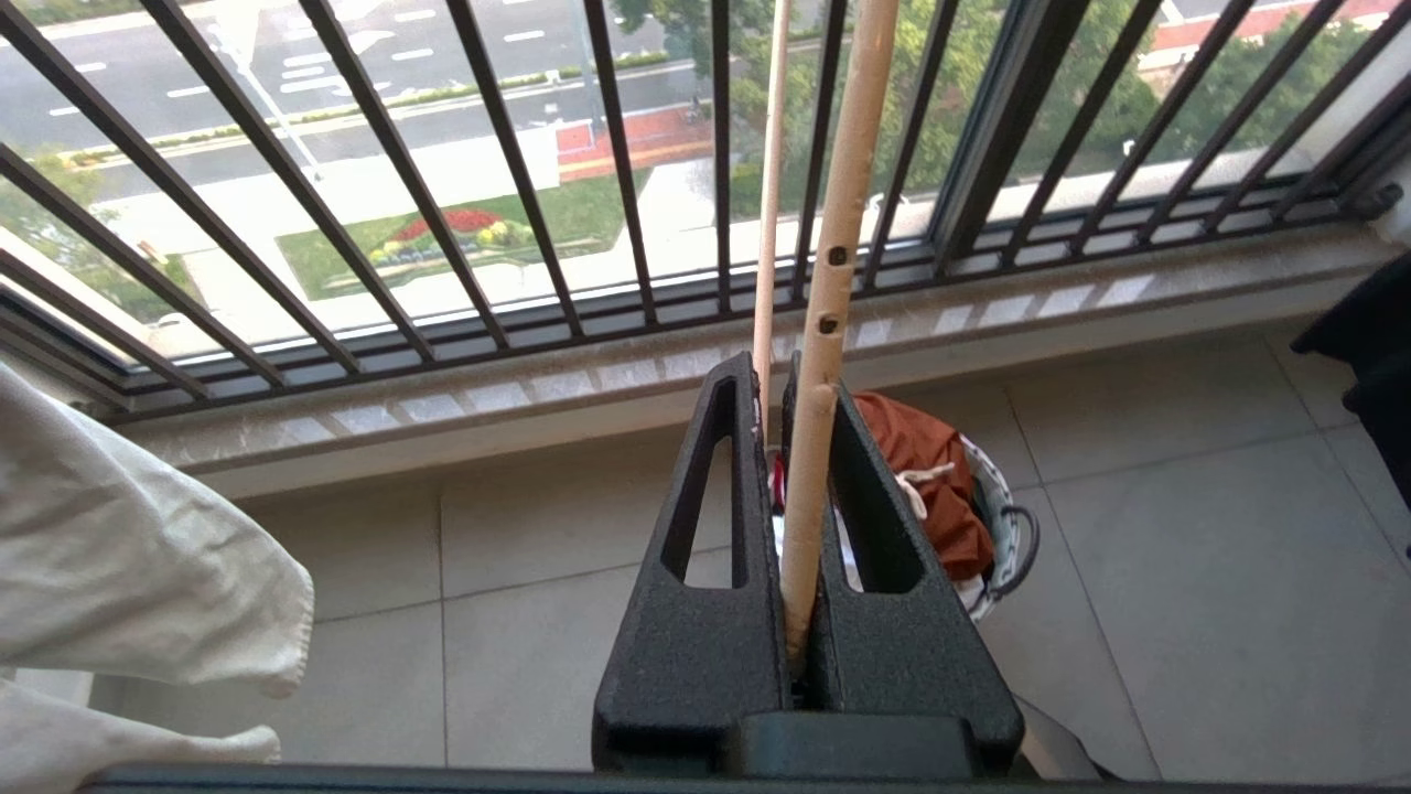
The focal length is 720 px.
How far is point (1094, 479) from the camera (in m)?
1.422
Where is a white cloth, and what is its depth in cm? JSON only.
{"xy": [154, 591], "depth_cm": 67.0}
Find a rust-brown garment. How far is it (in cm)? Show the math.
Pixel: (918, 442)
Edge pixels: (898, 403), (988, 567)
Size in pixels = sqrt((988 - 898)^2 + (567 - 403)^2) = 187 px
True size: about 26.2 cm
Distance from the camera = focal length * true size / size in pixels = 720 * 26.2 / 187 = 100.9 cm
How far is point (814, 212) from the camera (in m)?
1.045
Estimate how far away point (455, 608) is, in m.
1.371
